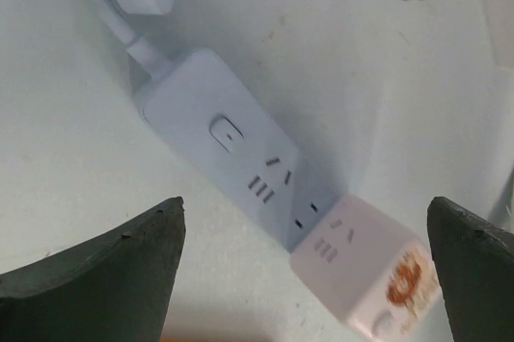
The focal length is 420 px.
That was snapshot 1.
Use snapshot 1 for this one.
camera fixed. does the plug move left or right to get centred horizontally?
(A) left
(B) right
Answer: (A)
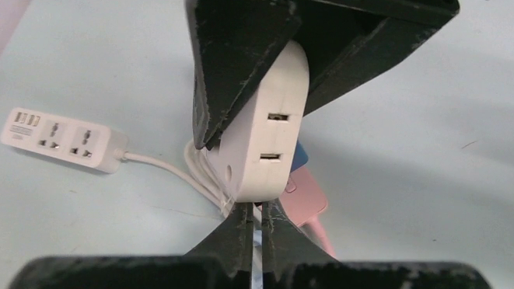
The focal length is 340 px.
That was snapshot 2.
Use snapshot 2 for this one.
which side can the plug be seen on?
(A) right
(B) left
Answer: (B)
